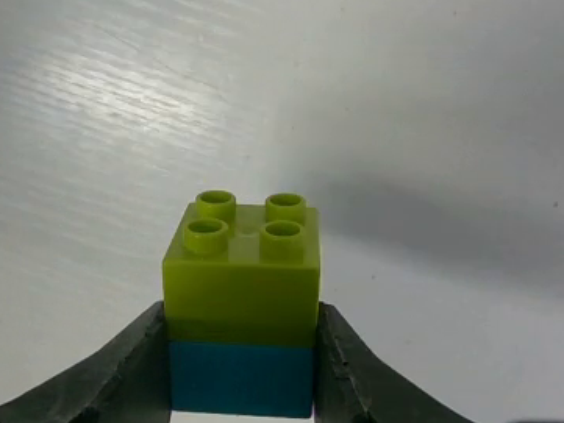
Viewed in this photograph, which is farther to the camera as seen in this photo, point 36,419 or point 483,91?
point 483,91

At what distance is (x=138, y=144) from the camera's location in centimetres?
20.0

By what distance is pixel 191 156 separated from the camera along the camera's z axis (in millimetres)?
200

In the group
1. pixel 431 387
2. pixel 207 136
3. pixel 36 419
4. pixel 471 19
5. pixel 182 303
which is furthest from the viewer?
pixel 431 387

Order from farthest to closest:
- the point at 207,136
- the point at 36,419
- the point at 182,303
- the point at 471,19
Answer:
1. the point at 207,136
2. the point at 471,19
3. the point at 182,303
4. the point at 36,419

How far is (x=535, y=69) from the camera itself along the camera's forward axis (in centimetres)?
18.0

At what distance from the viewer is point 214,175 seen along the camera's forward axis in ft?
0.662

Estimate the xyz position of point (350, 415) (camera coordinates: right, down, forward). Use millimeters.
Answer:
(9, 27, 81)

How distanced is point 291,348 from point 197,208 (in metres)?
0.039

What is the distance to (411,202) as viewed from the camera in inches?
7.81

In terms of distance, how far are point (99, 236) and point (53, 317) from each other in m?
0.042

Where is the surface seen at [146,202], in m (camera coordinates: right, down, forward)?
(-0.046, -0.003, 0.208)

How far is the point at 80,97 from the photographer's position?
0.644ft

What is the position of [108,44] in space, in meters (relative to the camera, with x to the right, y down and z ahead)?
(-0.053, -0.051, 0.189)

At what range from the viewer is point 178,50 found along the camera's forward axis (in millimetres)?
188

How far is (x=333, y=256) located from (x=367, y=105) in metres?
0.052

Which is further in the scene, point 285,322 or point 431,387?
point 431,387

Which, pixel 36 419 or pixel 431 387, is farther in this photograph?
pixel 431 387

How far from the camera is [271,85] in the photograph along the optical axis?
0.620 ft

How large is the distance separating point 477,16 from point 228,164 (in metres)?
0.086

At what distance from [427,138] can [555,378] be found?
102 millimetres

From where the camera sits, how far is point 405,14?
0.583 feet

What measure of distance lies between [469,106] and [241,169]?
0.238 ft
